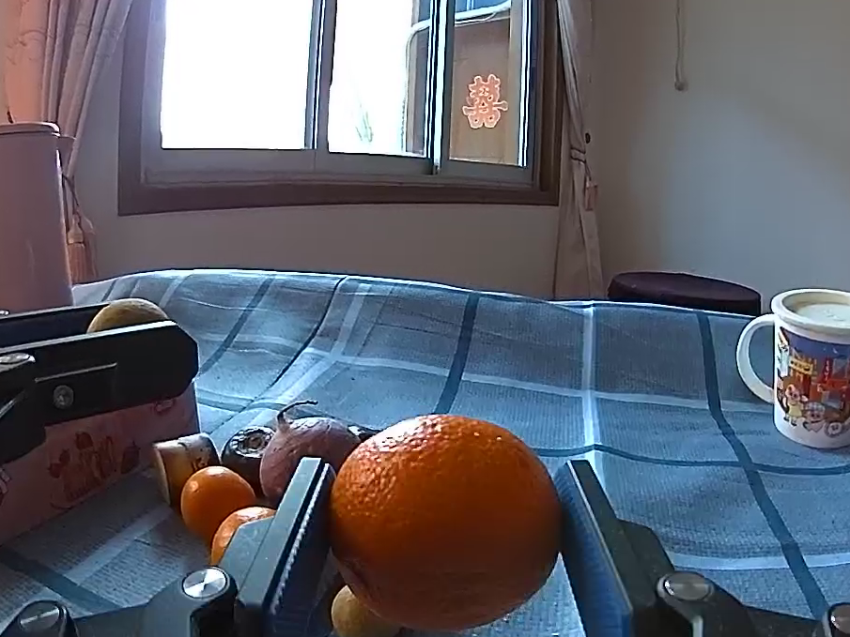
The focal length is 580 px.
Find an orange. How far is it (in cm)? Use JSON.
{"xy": [441, 508], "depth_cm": 9.5}
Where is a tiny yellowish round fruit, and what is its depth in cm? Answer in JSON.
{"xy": [363, 631], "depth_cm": 17.2}
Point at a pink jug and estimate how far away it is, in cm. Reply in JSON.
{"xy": [8, 255], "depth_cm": 44.1}
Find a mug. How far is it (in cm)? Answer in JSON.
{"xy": [827, 335], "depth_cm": 31.3}
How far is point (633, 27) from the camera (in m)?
2.349
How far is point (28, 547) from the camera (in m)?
0.200
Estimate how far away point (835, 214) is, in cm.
190.4
